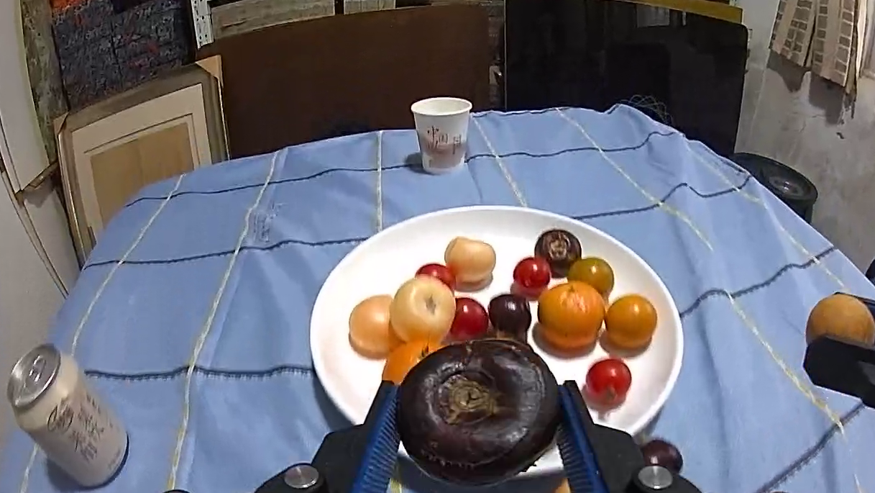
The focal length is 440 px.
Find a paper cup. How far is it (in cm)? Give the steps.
Pixel: (441, 134)
Endpoints: (417, 139), (468, 128)
Apparent size = sqrt((468 - 417)**2 + (139 - 128)**2) = 52 px
Real size ~ 6.2 cm
Distance = focal length * real size / apparent size = 440 * 6.2 / 52 = 52.5 cm
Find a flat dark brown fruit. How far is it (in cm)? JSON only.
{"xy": [478, 412], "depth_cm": 10.3}
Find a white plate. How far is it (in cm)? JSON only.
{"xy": [340, 329], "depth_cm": 30.1}
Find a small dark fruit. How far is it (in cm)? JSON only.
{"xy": [663, 453], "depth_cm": 22.4}
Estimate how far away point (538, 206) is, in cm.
48.0
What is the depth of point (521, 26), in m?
1.15
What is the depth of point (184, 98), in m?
1.01
